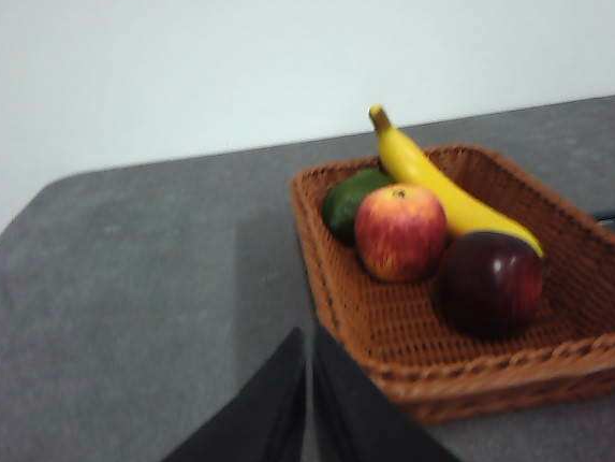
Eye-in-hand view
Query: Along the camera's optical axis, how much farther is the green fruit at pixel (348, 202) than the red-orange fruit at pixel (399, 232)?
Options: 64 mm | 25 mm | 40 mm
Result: 64 mm
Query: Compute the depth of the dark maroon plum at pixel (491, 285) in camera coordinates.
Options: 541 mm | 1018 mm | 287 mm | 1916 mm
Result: 287 mm
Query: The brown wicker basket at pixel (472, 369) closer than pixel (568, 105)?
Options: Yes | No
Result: Yes
